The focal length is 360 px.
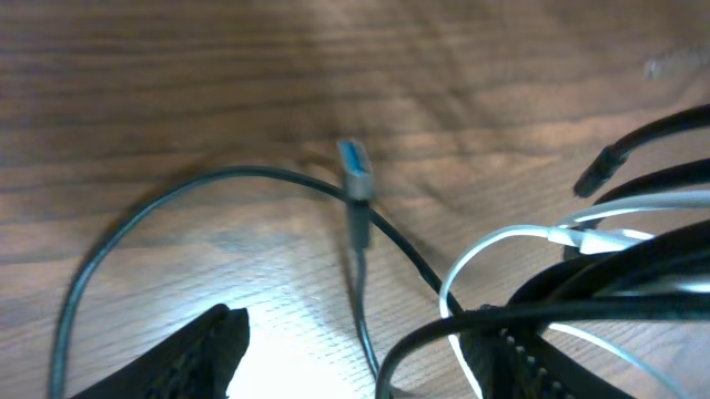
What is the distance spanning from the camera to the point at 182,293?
0.15m

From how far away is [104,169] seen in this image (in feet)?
0.45

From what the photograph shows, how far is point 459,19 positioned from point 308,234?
0.466 ft

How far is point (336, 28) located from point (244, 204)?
93 mm

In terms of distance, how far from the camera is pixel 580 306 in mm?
69

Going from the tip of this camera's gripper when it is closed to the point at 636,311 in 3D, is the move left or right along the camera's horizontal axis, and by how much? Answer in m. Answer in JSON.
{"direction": "right", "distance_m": 0.051}

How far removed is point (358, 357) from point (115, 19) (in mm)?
181

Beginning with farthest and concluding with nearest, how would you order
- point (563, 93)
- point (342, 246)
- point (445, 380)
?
point (563, 93)
point (445, 380)
point (342, 246)

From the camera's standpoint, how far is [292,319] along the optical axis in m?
0.17

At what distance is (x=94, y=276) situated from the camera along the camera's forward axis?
0.14 meters

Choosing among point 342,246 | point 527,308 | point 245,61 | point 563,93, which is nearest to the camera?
point 527,308

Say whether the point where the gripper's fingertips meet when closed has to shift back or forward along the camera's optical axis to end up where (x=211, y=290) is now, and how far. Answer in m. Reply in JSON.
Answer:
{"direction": "forward", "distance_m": 0.058}

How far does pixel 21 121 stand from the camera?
0.13 metres

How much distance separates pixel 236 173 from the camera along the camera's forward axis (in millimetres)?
155

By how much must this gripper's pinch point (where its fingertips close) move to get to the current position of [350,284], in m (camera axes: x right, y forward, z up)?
(-0.003, 0.083, -0.008)

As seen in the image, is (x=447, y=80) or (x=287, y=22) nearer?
(x=287, y=22)

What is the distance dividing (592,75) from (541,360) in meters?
0.24

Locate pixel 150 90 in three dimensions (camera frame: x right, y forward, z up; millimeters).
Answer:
(-82, 141, 43)

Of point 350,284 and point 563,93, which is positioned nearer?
point 350,284

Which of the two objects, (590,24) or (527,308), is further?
(590,24)

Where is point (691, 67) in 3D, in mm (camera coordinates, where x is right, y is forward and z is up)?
(263, 281, 105)

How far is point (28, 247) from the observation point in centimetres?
12.9

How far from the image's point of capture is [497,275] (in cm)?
21.4

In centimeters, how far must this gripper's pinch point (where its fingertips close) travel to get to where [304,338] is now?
8.5

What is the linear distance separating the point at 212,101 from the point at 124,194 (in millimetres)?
51

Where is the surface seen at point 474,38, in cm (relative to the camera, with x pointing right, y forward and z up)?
(6.5, 20.0, 9.0)

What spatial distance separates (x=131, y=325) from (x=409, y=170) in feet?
0.47
